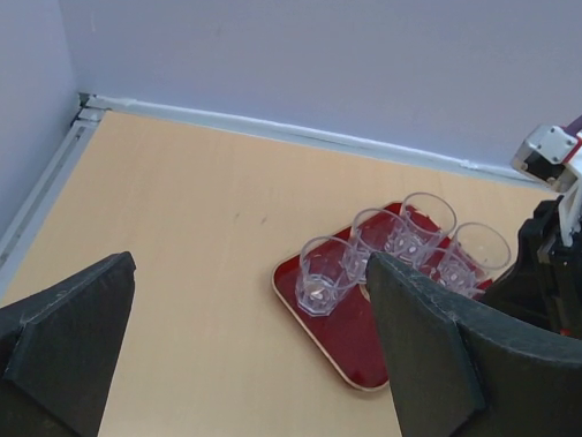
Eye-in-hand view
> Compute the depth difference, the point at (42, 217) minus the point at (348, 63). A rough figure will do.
-9 cm
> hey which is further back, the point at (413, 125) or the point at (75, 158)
the point at (413, 125)
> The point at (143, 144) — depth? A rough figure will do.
61 cm
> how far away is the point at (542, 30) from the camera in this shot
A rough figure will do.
56 cm
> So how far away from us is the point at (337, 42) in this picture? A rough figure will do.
59 cm
